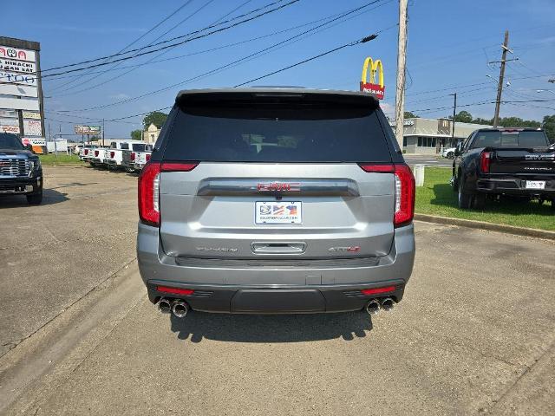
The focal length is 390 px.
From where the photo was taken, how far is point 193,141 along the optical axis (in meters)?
2.70

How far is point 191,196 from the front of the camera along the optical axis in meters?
2.58

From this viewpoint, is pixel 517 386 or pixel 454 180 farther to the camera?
pixel 454 180

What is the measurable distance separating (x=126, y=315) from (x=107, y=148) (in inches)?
983

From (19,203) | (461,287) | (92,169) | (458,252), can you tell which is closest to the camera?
(461,287)

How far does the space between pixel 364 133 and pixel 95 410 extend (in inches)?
99.4

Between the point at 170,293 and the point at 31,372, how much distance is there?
4.02 feet

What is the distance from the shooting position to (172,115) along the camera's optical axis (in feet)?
9.43

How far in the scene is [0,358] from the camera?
299cm

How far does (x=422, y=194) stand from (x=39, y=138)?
135 feet

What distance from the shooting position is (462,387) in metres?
2.64

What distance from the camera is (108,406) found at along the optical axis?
8.04ft

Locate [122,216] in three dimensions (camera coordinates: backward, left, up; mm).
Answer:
(-8977, 3541, -188)

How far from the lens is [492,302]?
13.4 ft

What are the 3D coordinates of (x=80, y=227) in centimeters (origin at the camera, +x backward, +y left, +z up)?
(-759, 382, -38)

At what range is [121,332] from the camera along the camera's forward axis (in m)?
3.45

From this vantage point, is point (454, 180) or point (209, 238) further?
point (454, 180)

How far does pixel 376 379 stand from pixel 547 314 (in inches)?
86.1

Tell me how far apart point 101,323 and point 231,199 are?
6.67 feet

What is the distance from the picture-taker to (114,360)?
2.97m

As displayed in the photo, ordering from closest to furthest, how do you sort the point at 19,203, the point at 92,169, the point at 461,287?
the point at 461,287 → the point at 19,203 → the point at 92,169

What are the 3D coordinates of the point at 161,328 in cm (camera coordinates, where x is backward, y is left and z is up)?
(-351, 104, -108)
